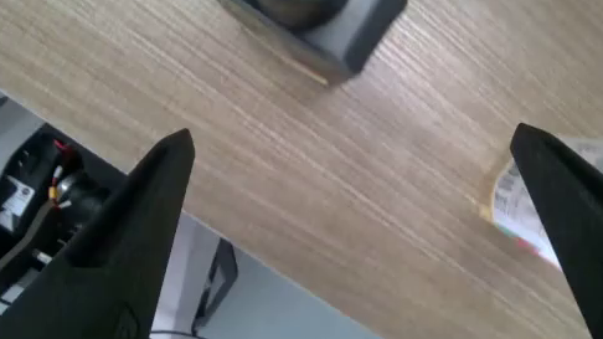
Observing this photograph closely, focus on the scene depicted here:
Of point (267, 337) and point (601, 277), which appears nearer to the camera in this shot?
point (601, 277)

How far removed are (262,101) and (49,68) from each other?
11.1 centimetres

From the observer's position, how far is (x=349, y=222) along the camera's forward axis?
0.754ft

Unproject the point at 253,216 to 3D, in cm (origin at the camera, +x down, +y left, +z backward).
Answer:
(2.6, 2.6, -22.8)

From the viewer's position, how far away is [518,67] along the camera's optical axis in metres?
0.218

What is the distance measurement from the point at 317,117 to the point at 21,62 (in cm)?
15.5

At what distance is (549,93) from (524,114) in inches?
0.71

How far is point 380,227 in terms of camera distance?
0.757 feet

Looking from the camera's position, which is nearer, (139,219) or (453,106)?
(139,219)

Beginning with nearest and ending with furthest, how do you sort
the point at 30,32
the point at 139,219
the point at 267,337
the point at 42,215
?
the point at 139,219 → the point at 30,32 → the point at 42,215 → the point at 267,337

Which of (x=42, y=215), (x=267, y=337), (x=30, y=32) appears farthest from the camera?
(x=267, y=337)

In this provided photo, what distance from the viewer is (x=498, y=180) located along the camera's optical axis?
0.226m

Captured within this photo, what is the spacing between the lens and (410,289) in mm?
239

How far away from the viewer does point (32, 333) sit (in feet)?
0.206

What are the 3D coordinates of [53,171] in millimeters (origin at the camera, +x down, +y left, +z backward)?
(4, 475, -797)

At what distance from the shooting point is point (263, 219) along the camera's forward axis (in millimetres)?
228

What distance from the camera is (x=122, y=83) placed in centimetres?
21.5

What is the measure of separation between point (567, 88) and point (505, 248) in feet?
0.323

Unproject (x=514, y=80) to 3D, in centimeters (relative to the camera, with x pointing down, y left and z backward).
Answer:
(-5.0, -11.8, -21.9)

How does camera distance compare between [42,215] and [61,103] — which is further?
[42,215]

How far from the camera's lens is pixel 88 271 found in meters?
0.073

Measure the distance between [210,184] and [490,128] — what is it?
0.159 m

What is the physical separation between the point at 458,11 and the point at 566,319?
20.2 centimetres
